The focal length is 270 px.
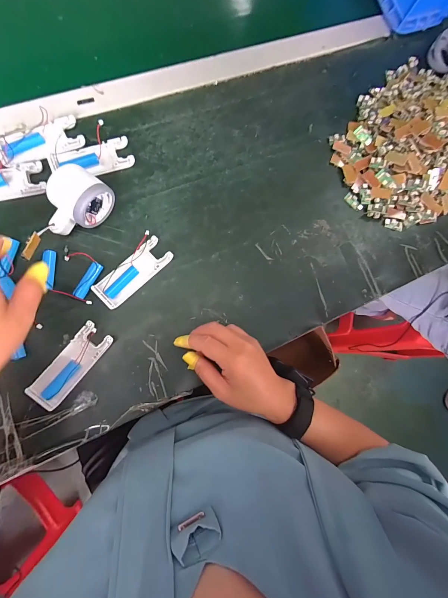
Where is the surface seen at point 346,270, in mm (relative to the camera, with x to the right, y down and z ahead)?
(186, -43, 403)

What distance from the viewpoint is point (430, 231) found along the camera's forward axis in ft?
1.415

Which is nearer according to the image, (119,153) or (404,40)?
(119,153)

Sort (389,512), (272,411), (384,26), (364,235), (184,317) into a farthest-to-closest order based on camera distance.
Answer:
(384,26), (364,235), (184,317), (272,411), (389,512)

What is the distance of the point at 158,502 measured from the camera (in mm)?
249

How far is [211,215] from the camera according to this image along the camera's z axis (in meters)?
0.386

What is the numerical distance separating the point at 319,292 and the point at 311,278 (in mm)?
23

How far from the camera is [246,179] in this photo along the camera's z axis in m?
0.400

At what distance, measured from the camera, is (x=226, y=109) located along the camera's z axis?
1.345ft

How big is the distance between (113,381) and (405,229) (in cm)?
48.5

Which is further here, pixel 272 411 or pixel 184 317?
pixel 184 317

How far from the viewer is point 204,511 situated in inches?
9.48

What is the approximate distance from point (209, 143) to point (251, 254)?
7.10 inches

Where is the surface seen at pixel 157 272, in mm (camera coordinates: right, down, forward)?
(-90, -37, 359)

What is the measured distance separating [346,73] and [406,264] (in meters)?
0.339

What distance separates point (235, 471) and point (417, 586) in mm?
148

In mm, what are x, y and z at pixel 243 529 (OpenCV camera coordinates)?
(17, 192, 224)

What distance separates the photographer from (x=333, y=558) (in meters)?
0.195

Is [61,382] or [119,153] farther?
[119,153]

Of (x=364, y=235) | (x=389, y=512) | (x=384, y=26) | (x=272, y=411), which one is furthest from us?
(x=384, y=26)

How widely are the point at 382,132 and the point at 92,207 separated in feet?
1.461

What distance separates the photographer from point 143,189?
379 millimetres

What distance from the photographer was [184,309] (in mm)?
362
